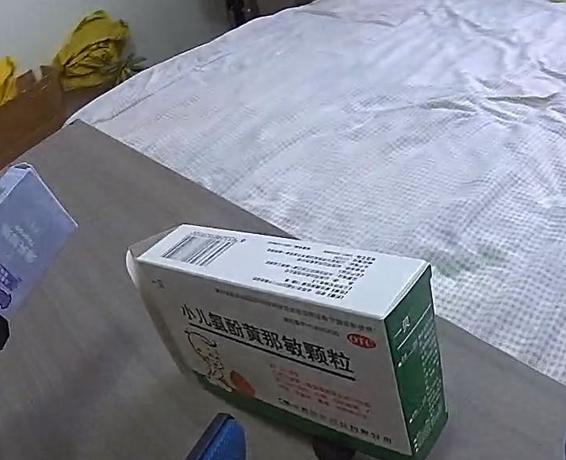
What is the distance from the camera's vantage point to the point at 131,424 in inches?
9.34

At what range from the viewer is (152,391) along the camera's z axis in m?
0.251

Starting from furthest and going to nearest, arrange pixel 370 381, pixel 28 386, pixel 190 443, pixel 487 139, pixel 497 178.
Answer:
pixel 487 139, pixel 497 178, pixel 28 386, pixel 190 443, pixel 370 381

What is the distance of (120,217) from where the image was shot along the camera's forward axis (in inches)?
15.81

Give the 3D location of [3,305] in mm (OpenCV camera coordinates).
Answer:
(-136, 29, 204)

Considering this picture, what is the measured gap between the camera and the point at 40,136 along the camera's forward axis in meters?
1.394

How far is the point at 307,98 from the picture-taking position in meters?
0.733

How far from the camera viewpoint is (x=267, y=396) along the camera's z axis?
197 millimetres

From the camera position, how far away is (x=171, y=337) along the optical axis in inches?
8.96

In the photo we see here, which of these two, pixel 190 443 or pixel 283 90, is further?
pixel 283 90

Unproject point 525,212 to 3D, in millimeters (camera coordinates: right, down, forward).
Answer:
(236, -23, 438)

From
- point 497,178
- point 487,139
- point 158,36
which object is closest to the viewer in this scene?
point 497,178

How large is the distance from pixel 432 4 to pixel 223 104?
0.647 metres

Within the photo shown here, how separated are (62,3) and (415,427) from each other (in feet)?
6.220

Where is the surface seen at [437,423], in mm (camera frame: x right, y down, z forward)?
(57, 73, 168)

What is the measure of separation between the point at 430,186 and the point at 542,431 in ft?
1.147

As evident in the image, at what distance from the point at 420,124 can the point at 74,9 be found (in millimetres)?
1556

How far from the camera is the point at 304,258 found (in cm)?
16.5

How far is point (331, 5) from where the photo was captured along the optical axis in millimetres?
1192

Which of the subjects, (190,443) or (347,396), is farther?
(190,443)

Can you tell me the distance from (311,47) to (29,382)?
827 mm

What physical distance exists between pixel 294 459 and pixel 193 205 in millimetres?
232
